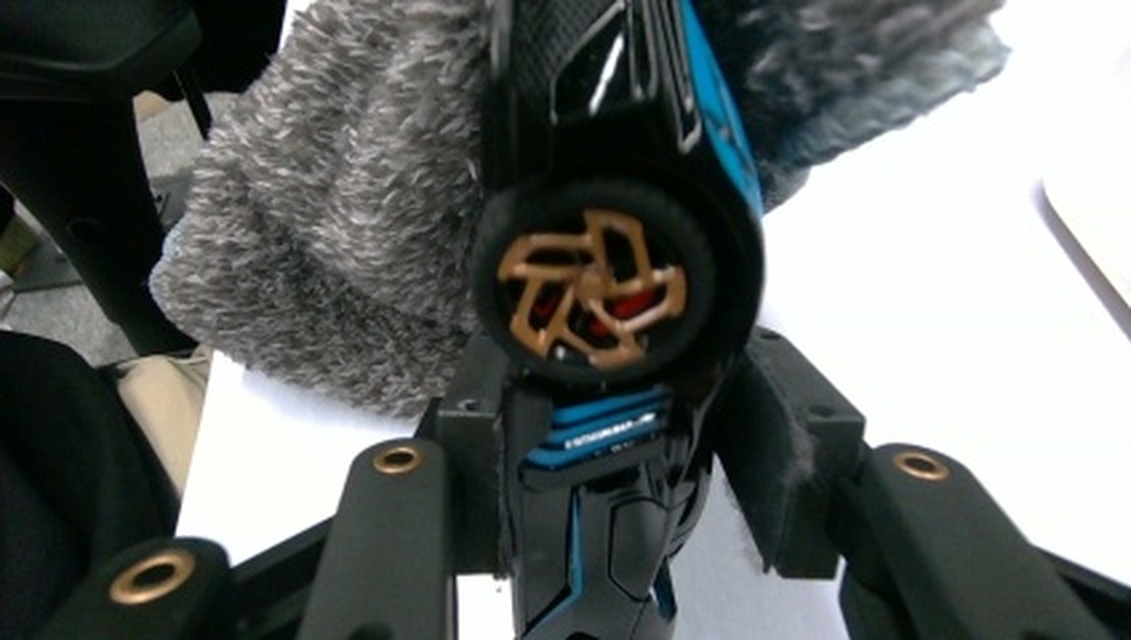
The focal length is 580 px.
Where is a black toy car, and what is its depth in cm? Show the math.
Position in the image: (617, 257)
Edges: (492, 194), (758, 194)
Size in pixels = 758 − 492 = 266 px
Actual size ≈ 3.0 cm
Depth = focal length × actual size ÷ size in pixels = 580 × 3.0 ÷ 266 = 6.5 cm
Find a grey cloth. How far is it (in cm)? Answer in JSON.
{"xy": [313, 273], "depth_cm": 16.8}
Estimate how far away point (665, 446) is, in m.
0.083
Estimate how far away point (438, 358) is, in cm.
18.1
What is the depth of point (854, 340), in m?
0.201
